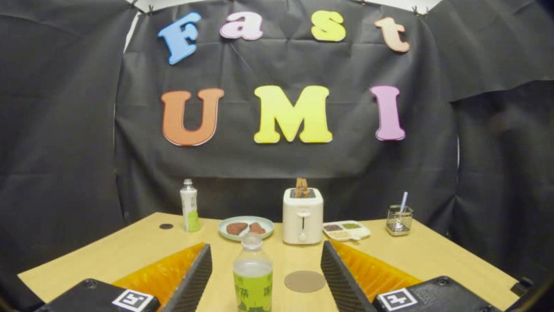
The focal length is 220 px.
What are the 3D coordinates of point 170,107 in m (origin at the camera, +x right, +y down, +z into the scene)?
(-0.515, -0.273, 0.975)

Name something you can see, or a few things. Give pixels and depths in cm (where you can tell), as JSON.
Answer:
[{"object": "round brown coaster", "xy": [304, 281], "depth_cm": 42.3}, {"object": "plate", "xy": [246, 227], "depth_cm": 75.4}, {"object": "small tray", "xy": [347, 230], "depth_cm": 69.9}, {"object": "cup", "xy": [399, 220], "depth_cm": 64.7}, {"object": "clear bottle", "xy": [253, 279]}, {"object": "white toaster", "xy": [302, 215], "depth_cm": 61.3}]

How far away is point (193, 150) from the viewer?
963 mm

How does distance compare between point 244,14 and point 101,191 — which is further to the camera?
point 244,14

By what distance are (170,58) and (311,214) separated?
1.092 metres

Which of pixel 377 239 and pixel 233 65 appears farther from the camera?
pixel 233 65

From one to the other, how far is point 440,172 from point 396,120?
404 millimetres

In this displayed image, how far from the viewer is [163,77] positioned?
0.984 metres

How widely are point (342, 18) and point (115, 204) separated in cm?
169.1

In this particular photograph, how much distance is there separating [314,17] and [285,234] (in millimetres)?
1231

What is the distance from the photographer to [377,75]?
3.218 ft

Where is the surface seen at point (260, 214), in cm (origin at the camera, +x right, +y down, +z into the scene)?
(-7.0, 29.3, 94.5)

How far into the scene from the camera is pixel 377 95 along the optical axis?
3.161ft

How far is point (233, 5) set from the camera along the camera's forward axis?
100.5 cm

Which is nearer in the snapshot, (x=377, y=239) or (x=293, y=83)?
(x=377, y=239)

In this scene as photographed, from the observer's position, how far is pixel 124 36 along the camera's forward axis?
0.864 metres

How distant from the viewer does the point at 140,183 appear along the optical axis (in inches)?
37.36

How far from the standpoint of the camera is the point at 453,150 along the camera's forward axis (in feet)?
3.033
